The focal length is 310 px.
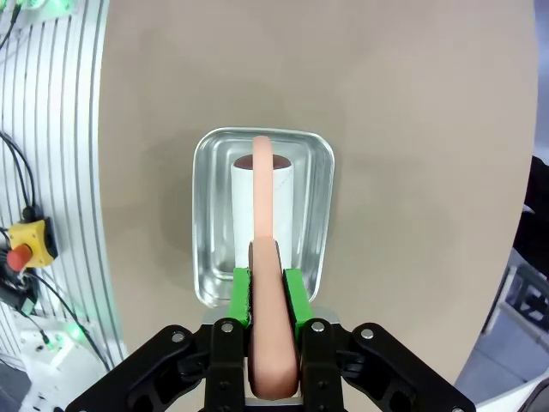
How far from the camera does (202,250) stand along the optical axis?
312 mm

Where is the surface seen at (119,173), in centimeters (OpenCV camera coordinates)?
(-17.2, -4.2, 31.4)

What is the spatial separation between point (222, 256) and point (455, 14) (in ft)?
1.378

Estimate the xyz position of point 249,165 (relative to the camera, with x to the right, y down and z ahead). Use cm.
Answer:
(-1.7, -3.0, 20.1)

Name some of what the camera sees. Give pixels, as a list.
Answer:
- pan (207, 222)

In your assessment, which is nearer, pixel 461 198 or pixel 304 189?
pixel 304 189

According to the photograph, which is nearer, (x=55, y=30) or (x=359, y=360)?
(x=359, y=360)

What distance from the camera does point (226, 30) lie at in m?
0.282

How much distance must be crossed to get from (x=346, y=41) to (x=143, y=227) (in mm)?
306

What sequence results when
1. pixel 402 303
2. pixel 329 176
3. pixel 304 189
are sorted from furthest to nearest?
1. pixel 402 303
2. pixel 304 189
3. pixel 329 176

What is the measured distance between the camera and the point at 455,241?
0.381 metres

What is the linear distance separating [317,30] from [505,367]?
97.49 inches

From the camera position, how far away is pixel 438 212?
14.35 inches

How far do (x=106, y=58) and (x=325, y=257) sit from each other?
1.118ft

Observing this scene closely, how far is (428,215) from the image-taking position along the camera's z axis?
0.364 meters

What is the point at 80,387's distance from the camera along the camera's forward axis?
0.466 meters

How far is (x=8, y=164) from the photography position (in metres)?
0.418

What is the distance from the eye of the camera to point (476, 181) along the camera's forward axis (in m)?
0.358
